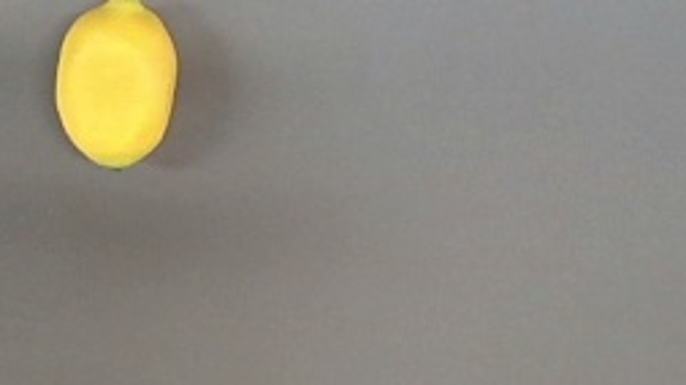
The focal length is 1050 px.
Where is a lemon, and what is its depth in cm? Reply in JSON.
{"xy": [120, 58], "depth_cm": 53.3}
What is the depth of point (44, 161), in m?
0.593
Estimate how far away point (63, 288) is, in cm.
60.5
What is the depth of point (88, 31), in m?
0.538
